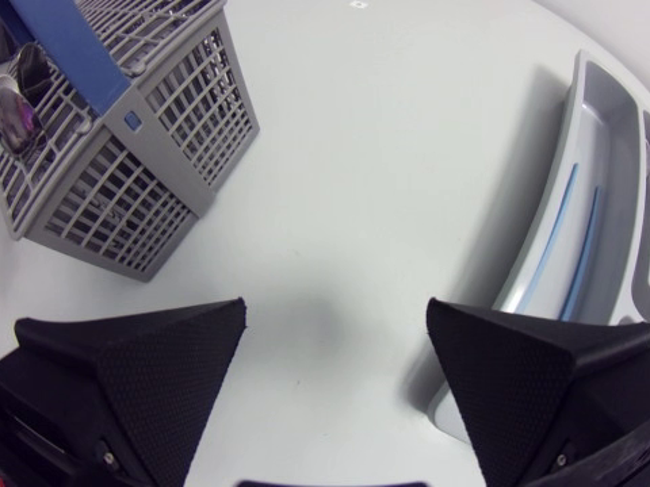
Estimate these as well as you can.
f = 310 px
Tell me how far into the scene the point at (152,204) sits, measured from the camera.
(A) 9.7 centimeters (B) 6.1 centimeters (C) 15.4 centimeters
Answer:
C
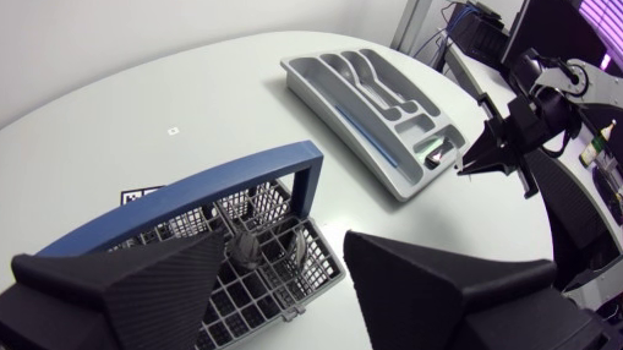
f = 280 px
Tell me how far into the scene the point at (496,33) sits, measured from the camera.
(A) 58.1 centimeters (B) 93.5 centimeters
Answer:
B
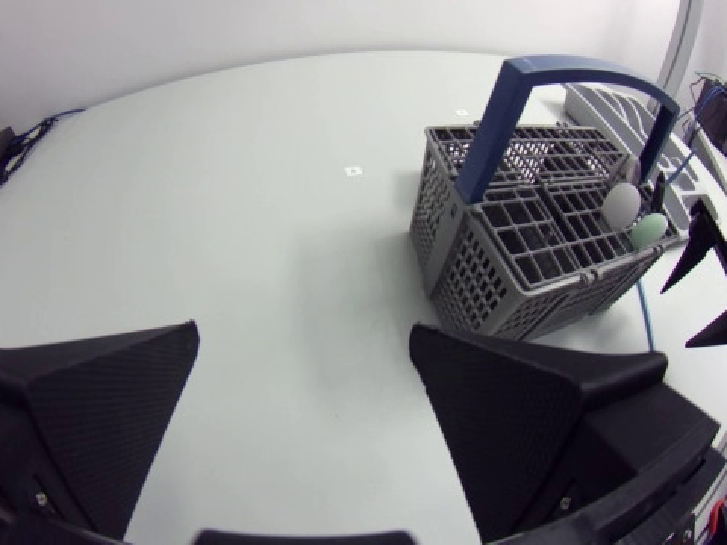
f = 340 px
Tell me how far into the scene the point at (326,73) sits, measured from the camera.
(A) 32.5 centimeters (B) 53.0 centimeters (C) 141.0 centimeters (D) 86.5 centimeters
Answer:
B
